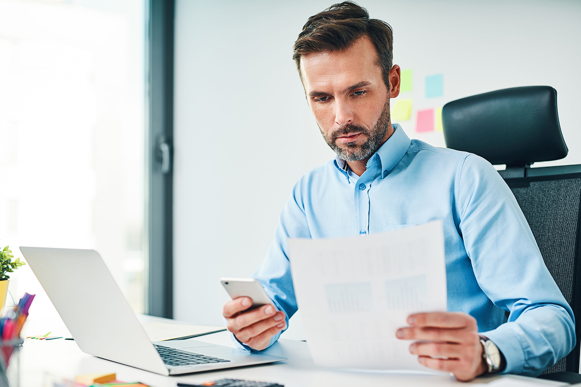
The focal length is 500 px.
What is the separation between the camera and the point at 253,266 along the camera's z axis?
234 centimetres

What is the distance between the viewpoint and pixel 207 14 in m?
2.58

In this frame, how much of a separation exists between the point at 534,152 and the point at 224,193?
5.37 feet

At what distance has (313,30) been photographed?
1164mm

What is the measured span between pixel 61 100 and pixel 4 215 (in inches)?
22.7

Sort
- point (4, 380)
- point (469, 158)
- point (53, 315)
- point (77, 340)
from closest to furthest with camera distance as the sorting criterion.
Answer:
point (4, 380) < point (77, 340) < point (469, 158) < point (53, 315)

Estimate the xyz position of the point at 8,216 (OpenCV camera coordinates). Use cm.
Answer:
(-121, 10, 216)

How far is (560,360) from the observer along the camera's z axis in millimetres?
1010

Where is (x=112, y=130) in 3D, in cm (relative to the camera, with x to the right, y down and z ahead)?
(-88, -31, 248)

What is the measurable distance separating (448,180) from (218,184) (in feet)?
5.28

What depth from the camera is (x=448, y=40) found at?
5.65ft

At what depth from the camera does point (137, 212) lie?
2.60m

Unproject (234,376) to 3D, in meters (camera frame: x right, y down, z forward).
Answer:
(-0.08, 0.27, 0.74)

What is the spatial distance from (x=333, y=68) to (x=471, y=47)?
0.78 metres

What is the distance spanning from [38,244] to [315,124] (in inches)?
52.0

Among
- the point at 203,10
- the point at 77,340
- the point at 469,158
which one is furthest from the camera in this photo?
the point at 203,10

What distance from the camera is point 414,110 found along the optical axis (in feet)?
5.91

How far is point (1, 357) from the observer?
59 cm

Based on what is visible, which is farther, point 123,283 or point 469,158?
point 123,283

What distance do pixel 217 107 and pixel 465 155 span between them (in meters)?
1.66

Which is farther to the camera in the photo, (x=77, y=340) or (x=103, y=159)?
(x=103, y=159)

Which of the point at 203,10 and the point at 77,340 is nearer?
the point at 77,340

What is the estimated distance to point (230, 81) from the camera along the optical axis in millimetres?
2478
